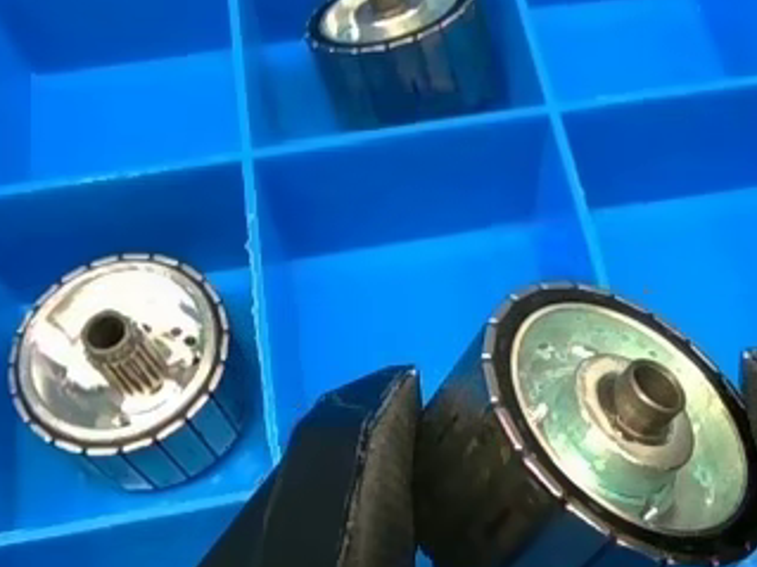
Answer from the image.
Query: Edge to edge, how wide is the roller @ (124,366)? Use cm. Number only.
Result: 3.0
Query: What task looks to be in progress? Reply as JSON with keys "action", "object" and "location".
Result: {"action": "picking or placing", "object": "cylindrical metal part", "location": "compartmented tray"}
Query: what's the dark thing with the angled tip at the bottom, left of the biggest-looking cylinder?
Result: A gripper finger
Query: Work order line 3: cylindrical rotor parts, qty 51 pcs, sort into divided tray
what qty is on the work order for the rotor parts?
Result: 51 pcs
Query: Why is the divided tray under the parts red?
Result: It's blue, not red.
